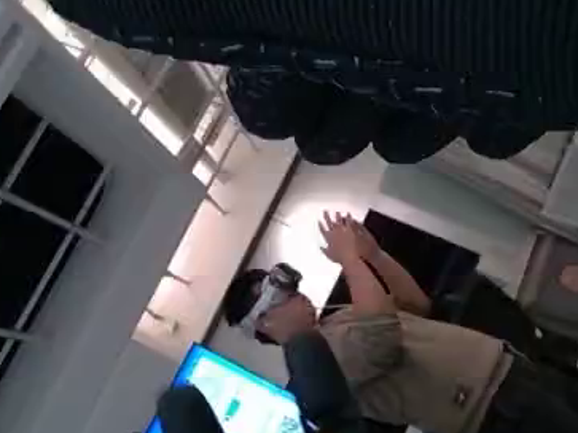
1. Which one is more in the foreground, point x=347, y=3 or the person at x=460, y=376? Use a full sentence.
Of the two, point x=347, y=3 and the person at x=460, y=376, the one nearest the camera is point x=347, y=3.
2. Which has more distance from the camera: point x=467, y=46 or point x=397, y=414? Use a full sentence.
Depth comparison of point x=397, y=414 and point x=467, y=46: the farther is point x=397, y=414.
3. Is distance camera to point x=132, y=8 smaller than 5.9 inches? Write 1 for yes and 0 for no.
1
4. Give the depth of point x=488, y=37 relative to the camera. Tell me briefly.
The camera is separated from point x=488, y=37 by 3.0 inches.
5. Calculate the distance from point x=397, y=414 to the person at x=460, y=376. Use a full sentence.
The 3D distance between point x=397, y=414 and the person at x=460, y=376 comes to 5.9 inches.
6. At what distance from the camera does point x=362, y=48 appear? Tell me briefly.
The depth of point x=362, y=48 is 3.3 inches.
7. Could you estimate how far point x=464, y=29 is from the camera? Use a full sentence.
The estimated depth of point x=464, y=29 from the camera is 3.0 inches.
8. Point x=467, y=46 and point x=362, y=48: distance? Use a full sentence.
Point x=362, y=48 lies at a distance from point x=467, y=46 of about 0.5 inches.
